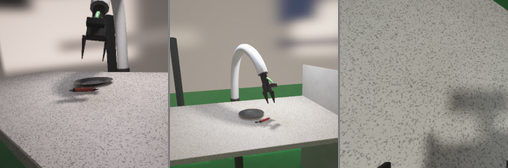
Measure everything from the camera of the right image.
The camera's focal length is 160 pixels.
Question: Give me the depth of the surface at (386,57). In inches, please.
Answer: 10.1in.

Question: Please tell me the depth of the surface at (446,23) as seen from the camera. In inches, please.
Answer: 11.4in.

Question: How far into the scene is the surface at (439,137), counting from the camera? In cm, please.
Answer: 21.3cm.

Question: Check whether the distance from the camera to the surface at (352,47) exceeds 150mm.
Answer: Yes.

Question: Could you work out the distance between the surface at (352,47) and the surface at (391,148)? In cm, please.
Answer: 15.6cm.

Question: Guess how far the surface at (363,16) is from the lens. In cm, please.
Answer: 28.6cm.

